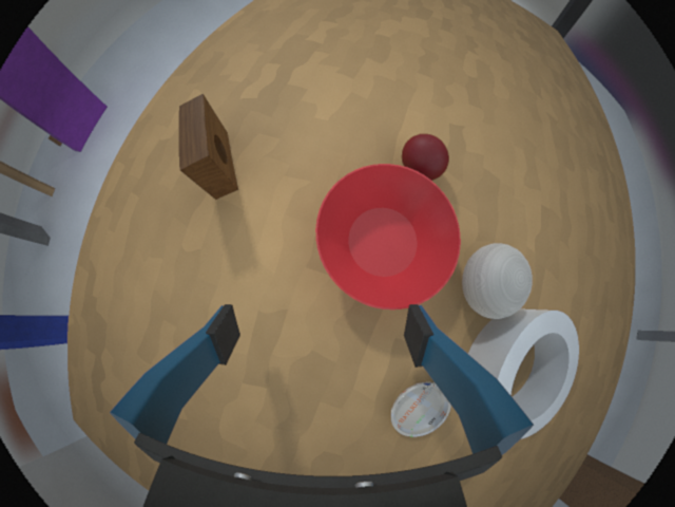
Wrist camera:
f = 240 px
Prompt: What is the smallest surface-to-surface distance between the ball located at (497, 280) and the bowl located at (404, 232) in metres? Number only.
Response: 0.013

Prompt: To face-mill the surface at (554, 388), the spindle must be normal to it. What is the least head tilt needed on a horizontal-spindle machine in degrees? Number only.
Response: 1

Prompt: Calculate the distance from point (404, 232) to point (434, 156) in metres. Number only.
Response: 0.063

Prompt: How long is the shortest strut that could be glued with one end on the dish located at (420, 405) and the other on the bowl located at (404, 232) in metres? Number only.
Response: 0.070

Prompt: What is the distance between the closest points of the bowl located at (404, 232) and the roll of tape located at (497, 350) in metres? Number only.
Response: 0.067

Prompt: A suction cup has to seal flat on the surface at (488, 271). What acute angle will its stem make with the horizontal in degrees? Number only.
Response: 38

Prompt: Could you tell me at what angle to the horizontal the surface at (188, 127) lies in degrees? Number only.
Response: 0

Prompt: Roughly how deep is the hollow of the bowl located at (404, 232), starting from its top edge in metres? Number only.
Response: 0.031

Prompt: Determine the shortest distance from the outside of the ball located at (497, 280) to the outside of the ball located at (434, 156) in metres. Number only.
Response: 0.064

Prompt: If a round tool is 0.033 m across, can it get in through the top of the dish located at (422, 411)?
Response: Yes

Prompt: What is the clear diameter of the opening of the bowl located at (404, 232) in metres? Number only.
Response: 0.097

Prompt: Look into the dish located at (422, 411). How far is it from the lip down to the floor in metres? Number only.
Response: 0.007

